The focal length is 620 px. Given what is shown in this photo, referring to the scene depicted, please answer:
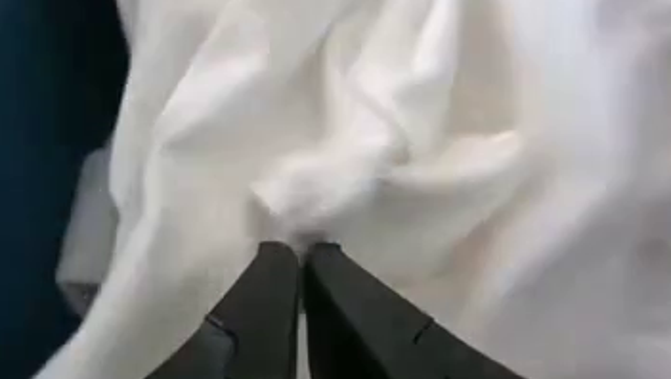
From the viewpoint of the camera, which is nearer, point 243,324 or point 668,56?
point 243,324

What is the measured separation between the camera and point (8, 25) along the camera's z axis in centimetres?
12.9

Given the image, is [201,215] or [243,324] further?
[201,215]

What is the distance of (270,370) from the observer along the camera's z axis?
0.062m

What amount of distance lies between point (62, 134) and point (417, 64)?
8.5 cm

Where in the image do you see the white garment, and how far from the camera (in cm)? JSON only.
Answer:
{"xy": [297, 198], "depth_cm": 11.3}

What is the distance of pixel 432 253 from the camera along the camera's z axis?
12.4cm

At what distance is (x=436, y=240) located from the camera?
0.123 meters

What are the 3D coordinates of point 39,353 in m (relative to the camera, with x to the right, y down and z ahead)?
(-0.067, 0.037, 0.134)

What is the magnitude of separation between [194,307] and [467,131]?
0.065 m

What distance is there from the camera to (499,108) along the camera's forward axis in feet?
0.435

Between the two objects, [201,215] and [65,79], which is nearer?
[201,215]

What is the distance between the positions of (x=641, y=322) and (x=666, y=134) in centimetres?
3.8

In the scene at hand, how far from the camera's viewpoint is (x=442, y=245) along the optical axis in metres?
0.124

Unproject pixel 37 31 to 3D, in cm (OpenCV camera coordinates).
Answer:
(-7.0, -3.7, 13.5)

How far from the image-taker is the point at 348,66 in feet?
0.434

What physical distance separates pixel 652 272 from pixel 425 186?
0.052m

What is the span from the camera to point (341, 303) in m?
0.081
